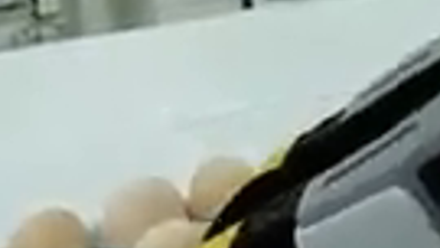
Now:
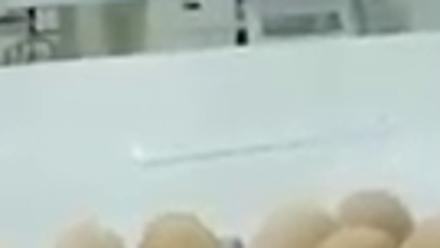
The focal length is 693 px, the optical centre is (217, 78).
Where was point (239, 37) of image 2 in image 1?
[244, 3]
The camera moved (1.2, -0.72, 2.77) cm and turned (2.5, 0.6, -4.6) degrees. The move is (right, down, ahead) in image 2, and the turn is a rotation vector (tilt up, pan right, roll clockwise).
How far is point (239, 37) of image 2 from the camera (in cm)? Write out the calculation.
Match in image 1: (244, 3)
Lens distortion: small
Without the rotation = (244, 3) rotated by (-2.5, -0.6, 4.6) degrees = (241, 36)
Disparity in x = 241 - 239 = 2 px, too small to triangulate
Depth ≈ 311.9 cm
